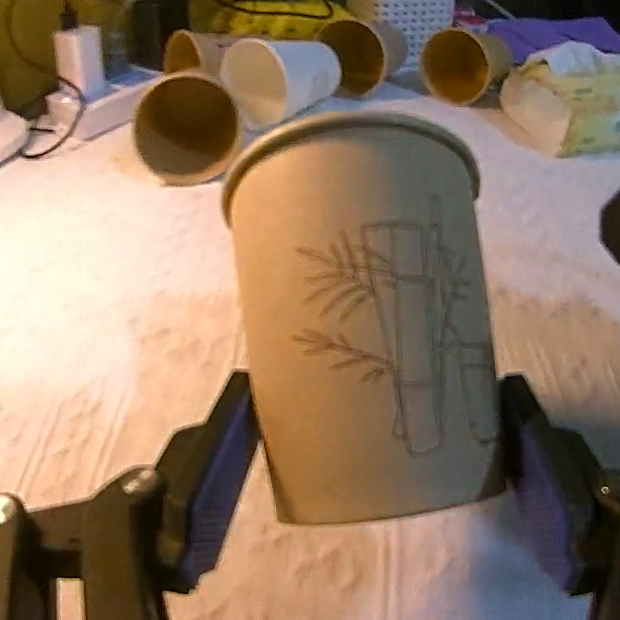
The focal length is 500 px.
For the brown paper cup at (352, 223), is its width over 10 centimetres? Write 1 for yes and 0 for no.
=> 0
